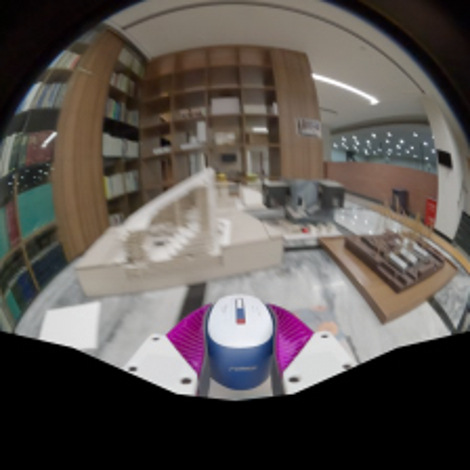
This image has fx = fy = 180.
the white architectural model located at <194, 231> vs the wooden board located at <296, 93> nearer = white architectural model
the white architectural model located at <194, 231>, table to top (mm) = 228
